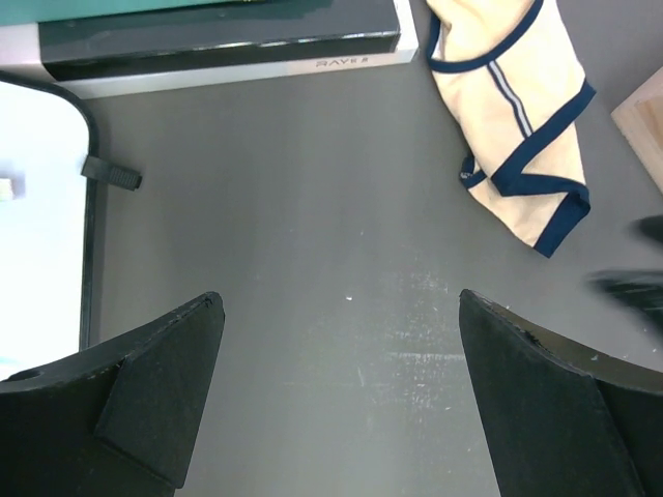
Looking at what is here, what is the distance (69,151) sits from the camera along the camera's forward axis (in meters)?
0.236

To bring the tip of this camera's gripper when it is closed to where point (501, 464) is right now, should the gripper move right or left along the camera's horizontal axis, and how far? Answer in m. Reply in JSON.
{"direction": "right", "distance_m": 0.044}

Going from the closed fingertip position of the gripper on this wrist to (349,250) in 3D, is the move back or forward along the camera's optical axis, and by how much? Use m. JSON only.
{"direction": "forward", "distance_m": 0.152}

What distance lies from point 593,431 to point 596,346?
32.7 cm

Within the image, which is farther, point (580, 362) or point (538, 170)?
point (538, 170)

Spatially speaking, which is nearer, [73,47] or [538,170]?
[73,47]

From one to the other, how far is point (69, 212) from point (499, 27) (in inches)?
12.76

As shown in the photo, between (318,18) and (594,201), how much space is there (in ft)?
0.865

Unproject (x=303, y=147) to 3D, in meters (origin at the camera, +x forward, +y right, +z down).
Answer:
(0.293, -0.024, -0.074)

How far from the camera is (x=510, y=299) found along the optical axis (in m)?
0.325

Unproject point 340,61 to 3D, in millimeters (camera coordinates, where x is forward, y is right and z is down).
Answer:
(283, 2, -132)

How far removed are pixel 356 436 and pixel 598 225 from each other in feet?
0.864

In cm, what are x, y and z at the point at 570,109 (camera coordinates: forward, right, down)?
(30.8, 18.0, -10.8)

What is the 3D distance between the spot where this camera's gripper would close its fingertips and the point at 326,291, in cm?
15.1

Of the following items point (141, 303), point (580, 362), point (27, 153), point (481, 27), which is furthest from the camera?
point (481, 27)

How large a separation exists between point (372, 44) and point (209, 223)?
165mm

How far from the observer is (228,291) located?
0.287 meters

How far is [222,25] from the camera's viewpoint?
246 millimetres

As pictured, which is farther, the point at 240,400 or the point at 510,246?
the point at 510,246

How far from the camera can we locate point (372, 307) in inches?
12.03

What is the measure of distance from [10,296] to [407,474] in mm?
295

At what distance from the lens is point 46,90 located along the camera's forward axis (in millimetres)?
224

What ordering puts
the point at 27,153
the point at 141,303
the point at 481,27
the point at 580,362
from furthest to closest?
the point at 481,27, the point at 141,303, the point at 27,153, the point at 580,362

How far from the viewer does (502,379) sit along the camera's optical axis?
0.354ft

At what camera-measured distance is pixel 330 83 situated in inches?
11.60

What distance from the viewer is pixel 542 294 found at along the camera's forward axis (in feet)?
1.082

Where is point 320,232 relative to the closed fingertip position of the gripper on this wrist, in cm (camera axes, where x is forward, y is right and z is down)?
(14.8, -1.3, -3.1)
